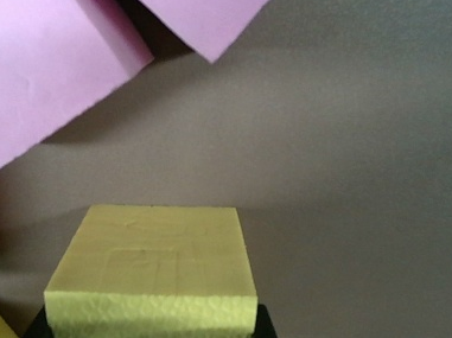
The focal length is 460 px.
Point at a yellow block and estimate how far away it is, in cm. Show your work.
Position in the image: (152, 295)
Edges: (50, 324), (253, 324)
Size in pixels = 253 - 50 = 203 px
Real size ~ 6.0 cm
Distance from the camera = focal length * real size / size in pixels = 460 * 6.0 / 203 = 13.6 cm
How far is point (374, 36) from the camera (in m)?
0.165
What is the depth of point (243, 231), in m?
0.191
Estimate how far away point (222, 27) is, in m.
0.108
